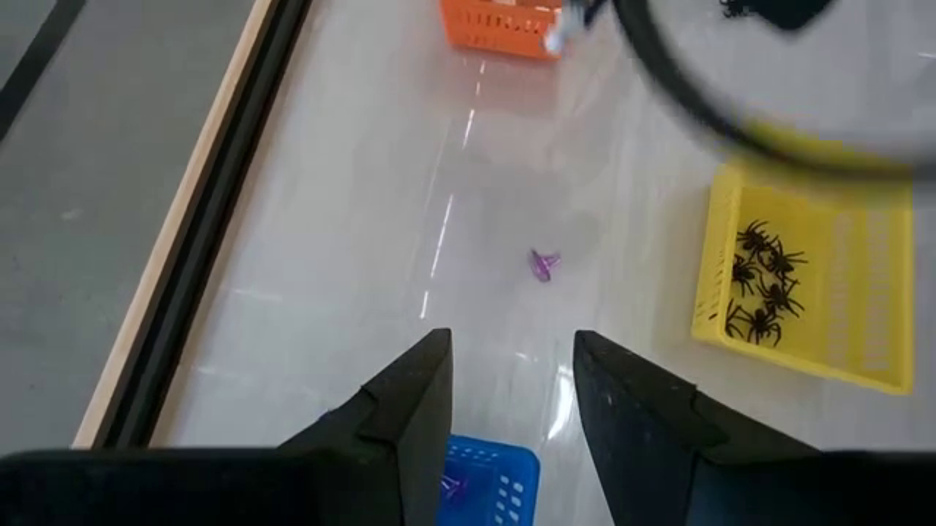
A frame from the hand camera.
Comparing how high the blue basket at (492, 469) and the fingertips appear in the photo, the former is lower.
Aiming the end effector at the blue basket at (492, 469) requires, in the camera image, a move down.
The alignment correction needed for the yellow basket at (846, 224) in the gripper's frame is 25 centimeters right and 3 centimeters down.
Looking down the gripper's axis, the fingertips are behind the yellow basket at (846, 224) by 22 centimeters.
